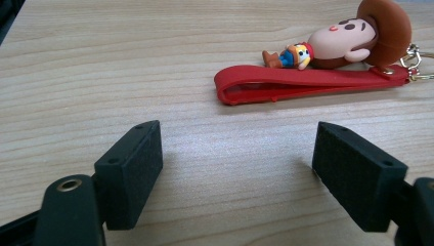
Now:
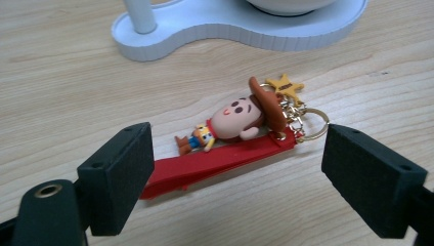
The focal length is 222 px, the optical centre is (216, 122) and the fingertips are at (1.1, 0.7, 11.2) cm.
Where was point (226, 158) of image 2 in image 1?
[324, 78]
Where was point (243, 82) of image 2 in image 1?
[336, 20]
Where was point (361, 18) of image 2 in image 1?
out of view
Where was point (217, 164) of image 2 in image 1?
[315, 81]
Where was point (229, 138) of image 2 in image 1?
[329, 60]
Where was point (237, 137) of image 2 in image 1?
[341, 59]
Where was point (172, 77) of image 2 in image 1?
[257, 3]
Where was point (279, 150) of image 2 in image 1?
[386, 83]
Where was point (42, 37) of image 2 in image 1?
out of view
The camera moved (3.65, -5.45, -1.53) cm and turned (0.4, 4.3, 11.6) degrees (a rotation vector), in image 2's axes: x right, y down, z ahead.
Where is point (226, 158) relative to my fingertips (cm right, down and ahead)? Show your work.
Match in image 1: (324, 78)
Lens distortion: small
With the camera's turn undone = (324, 78) rotated by (-0.4, -4.3, -11.6) degrees = (294, 62)
Disparity in y = 62 - 158 = -96 px
Pixels from centre = 62 - 122 = -60 px
Depth = (focal length * move down - pixels from centre * move ahead) / disparity = (222 * (-5.45) - (-60) * (-1.53)) / (-96) = (-1209.9 - 91.8) / (-96) = -1301.7 / (-96) = 13.6 cm
Right of the camera = (x - centre x) * depth / focal length = (226 - 216) * 13.6 / 222 = 0.6 cm
Down from the camera = (y - centre y) * depth / focal length = (158 - 122) * 13.6 / 222 = 2.2 cm
Offset = (right, down, depth) - fingertips = (0.6, 2.2, 13.6) - (1.1, 0.7, 11.2) = (-0.5, 1.5, 2.4) cm
Would closing now pinch that exact spot? no
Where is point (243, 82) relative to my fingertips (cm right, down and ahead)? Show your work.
Match in image 1: (336, 20)
Lens distortion: small
With the camera's turn undone = (336, 20) rotated by (-0.4, -4.3, -11.6) degrees = (293, 6)
Disparity in y = 6 - 82 = -76 px
Pixels from centre = 6 - 122 = -116 px
Depth = (focal length * move down - pixels from centre * move ahead) / disparity = (222 * (-5.45) - (-116) * (-1.53)) / (-76) = (-1209.9 - 177.48) / (-76) = -1387.38 / (-76) = 18.3 cm
Right of the camera = (x - centre x) * depth / focal length = (243 - 216) * 18.3 / 222 = 2.2 cm
Down from the camera = (y - centre y) * depth / focal length = (82 - 122) * 18.3 / 222 = -3.3 cm
Offset = (right, down, depth) - fingertips = (2.2, -3.3, 18.3) - (1.1, 0.7, 11.2) = (1.1, -4.0, 7.1) cm
Would closing now pinch that exact spot? no
